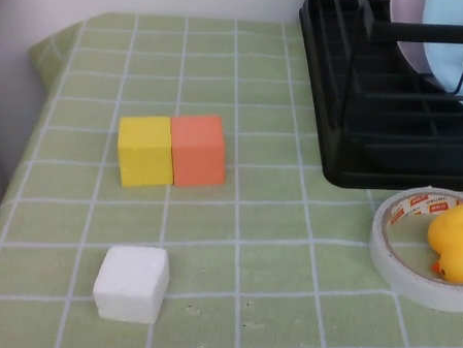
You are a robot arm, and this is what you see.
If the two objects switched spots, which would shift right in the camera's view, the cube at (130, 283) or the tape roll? the cube
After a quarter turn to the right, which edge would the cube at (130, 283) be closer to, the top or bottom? top
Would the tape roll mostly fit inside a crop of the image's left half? no
